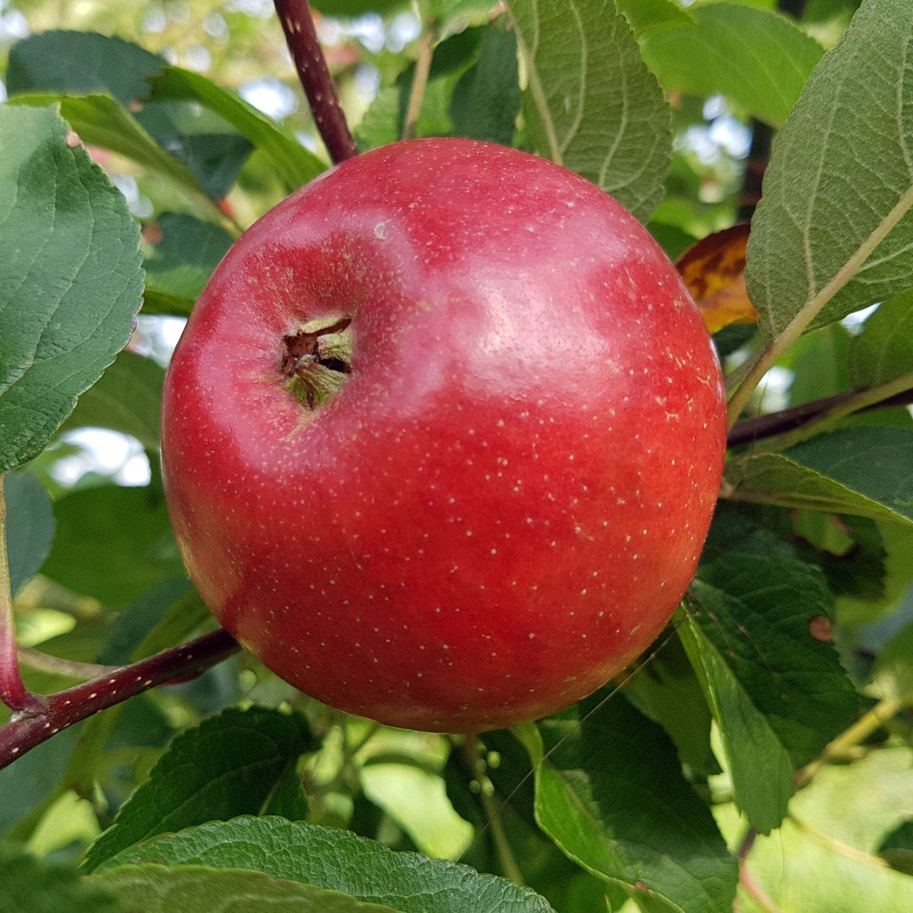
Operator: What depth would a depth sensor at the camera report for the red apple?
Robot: 176 mm
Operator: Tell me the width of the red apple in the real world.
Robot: 76 mm
